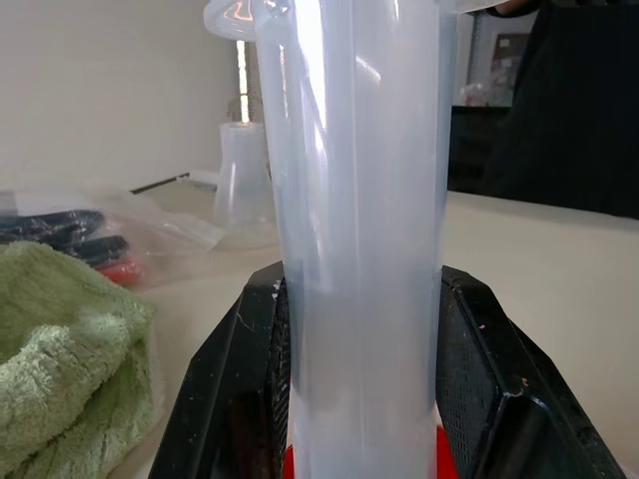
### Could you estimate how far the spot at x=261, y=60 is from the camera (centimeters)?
7 centimeters

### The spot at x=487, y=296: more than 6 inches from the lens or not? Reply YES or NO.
NO

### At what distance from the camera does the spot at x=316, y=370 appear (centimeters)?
8 centimeters

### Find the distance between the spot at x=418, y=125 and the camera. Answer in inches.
3 inches

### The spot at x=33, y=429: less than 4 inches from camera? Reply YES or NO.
NO

